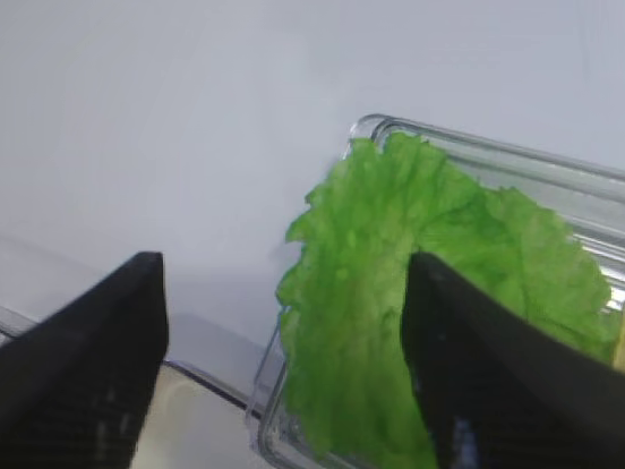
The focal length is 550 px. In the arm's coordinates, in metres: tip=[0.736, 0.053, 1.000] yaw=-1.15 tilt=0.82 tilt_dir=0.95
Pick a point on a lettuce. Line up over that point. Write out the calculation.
Lettuce: pixel (392, 202)
Going straight down, the gripper lands at: (441, 326)
Gap right in the image ≈ 0.001 m
Gap up in the image ≈ 0.041 m
Image right, in the arm's axes = (cos(yaw), sin(yaw)) = (cos(-1.15), sin(-1.15)) = (0.408, -0.913)
Image up, in the arm's axes = (-sin(yaw), cos(yaw)) = (0.913, 0.408)
Move = gap right × image right + gap up × image up = 0.001 × (0.408, -0.913) + 0.041 × (0.913, 0.408) = (0.038, 0.016) m
New position = tip + move = (0.736, 0.053) + (0.038, 0.016) = (0.774, 0.069) m
Length of the move = √(0.038² + 0.016²) = 0.041 m
Lined up to begin with (within 0.02 m)? 0.041 ≥ 0.02, so no
